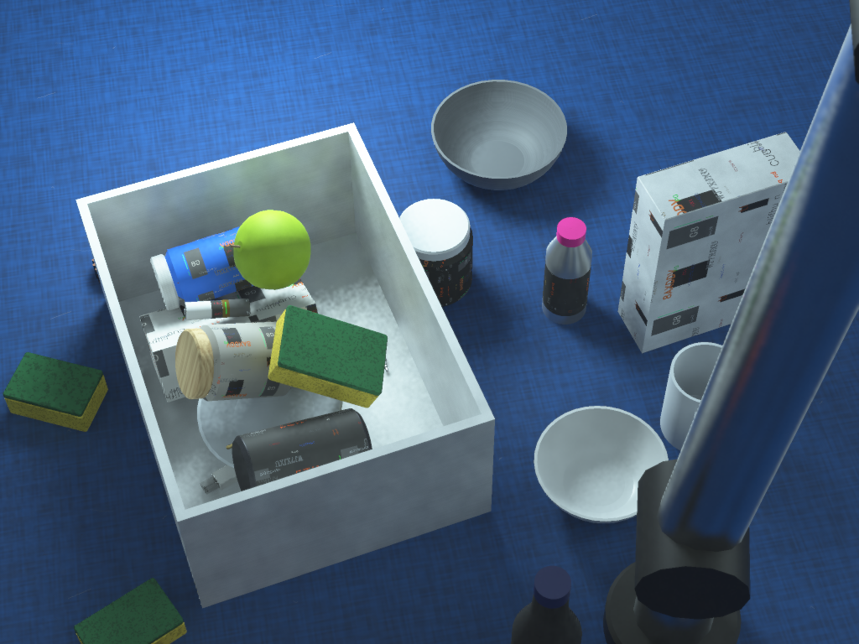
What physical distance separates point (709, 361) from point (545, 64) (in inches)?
20.61

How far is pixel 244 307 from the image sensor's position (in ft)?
5.171

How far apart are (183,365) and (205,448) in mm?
123

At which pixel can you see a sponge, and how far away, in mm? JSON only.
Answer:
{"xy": [328, 356], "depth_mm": 1489}

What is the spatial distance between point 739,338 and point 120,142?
1007 millimetres

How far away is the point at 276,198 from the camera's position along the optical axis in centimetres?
167.3

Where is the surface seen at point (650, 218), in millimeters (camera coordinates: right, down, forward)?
(217, -102, 1521)

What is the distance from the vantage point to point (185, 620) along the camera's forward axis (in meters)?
1.485

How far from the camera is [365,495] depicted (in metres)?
1.437

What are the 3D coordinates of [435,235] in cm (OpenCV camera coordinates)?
(0.7, -9.2, 164.2)

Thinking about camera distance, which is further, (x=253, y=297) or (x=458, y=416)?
(x=253, y=297)

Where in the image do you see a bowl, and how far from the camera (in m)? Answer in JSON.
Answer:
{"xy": [596, 462], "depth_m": 1.580}

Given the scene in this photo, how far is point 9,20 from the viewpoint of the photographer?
198.8cm

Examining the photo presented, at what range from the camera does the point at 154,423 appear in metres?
1.416

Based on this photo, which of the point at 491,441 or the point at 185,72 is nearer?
the point at 491,441

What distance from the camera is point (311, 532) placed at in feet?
4.771

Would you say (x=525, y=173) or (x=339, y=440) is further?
(x=525, y=173)

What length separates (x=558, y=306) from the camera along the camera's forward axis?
5.466ft

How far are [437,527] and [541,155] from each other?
1.660 feet
